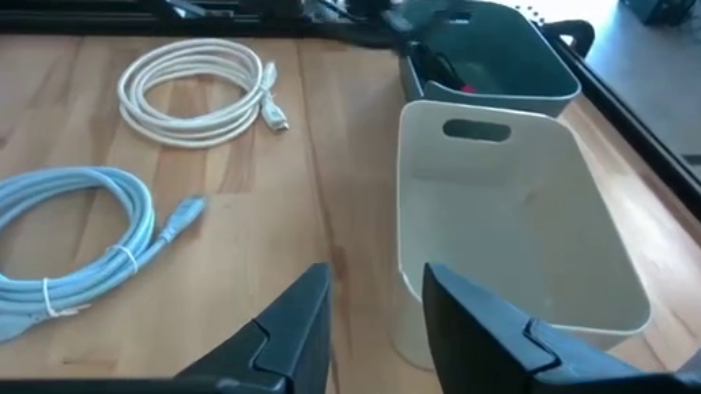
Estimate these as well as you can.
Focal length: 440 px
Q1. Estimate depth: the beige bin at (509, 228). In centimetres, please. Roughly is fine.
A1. It's 38 centimetres away.

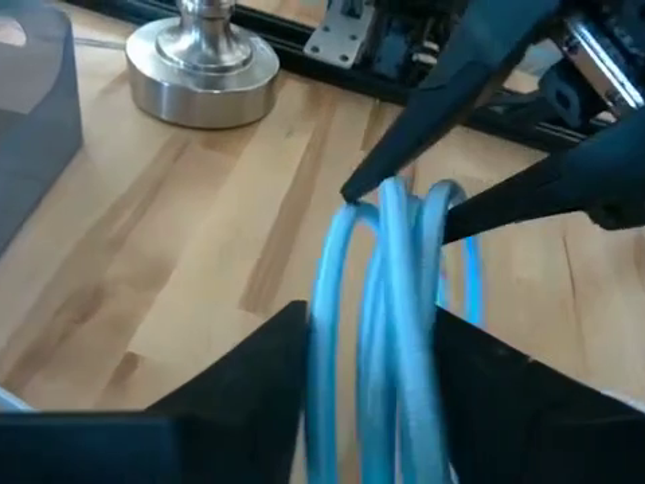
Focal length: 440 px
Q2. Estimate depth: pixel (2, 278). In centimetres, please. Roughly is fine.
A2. It's 24 centimetres away.

